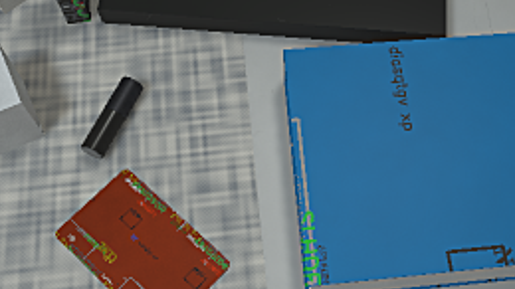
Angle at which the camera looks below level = 66°
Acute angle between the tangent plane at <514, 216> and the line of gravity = 90°
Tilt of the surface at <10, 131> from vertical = 0°
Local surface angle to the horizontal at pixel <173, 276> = 0°
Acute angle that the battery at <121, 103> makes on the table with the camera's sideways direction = 66°
